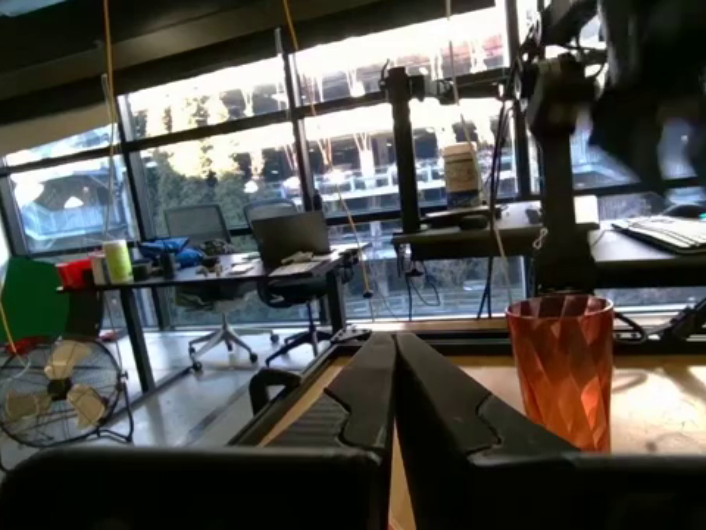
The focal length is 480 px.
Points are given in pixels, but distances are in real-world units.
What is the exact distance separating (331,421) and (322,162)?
3.562 m

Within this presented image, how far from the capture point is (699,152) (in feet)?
1.115

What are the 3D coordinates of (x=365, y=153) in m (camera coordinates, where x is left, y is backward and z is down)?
(-0.089, -3.437, -0.797)

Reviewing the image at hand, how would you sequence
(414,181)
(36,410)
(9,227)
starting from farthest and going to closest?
1. (9,227)
2. (36,410)
3. (414,181)

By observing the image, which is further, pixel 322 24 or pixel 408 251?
pixel 322 24

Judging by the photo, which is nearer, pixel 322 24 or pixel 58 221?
pixel 322 24

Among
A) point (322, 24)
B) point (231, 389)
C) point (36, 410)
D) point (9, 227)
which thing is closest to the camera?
point (36, 410)

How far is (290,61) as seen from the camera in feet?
11.346

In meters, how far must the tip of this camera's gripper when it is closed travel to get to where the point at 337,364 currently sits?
0.694

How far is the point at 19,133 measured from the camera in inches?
167.33

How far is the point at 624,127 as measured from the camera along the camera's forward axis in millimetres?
362

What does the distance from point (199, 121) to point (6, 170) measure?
2.112 meters

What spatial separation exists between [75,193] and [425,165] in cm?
313.1

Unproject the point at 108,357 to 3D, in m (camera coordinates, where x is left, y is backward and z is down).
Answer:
(1.413, -2.715, 0.531)

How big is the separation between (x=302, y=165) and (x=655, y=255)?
113.45 inches

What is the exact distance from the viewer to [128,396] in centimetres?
279.2

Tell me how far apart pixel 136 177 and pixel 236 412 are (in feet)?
8.121

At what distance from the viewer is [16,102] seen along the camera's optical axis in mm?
4201

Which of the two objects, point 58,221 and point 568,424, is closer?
point 568,424

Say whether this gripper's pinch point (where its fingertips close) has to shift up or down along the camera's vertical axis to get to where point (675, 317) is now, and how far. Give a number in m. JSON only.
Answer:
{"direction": "down", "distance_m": 0.053}

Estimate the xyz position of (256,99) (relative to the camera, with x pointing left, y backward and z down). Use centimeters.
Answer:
(72.9, -359.8, -124.9)

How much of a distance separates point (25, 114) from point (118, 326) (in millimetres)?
2235

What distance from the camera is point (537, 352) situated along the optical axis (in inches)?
16.26

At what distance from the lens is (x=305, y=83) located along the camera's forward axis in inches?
136.74

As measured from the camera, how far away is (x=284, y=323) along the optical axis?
11.755 ft

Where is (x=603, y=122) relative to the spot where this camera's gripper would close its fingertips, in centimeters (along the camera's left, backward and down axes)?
(-18.8, -26.4, -13.2)

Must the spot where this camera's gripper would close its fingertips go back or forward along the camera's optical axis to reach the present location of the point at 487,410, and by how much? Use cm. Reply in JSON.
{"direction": "back", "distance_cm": 4.2}
